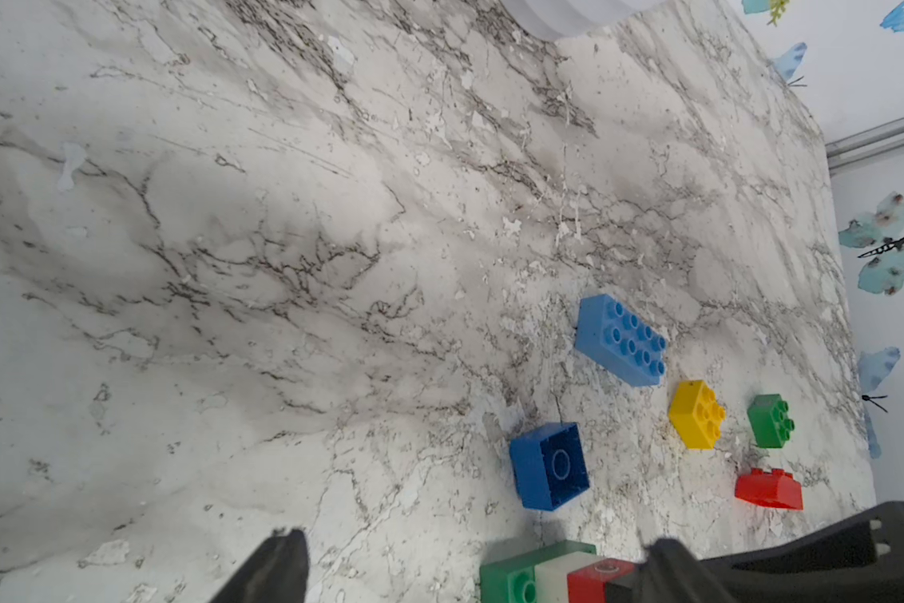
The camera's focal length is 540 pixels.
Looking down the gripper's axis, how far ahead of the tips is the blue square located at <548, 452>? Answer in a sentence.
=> In the pointing direction, the distance still to close between the jaws and the blue square located at <548, 452> is 136 millimetres.
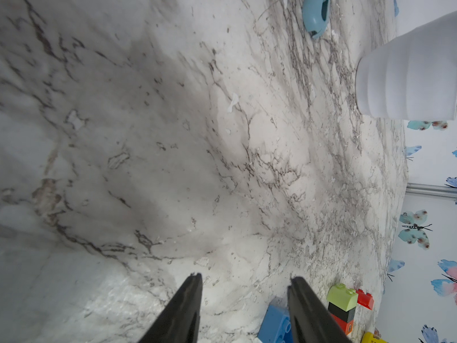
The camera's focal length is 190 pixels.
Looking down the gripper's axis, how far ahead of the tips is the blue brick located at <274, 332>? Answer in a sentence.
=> In the pointing direction, the distance still to close between the jaws and the blue brick located at <274, 332> is 42 millimetres.
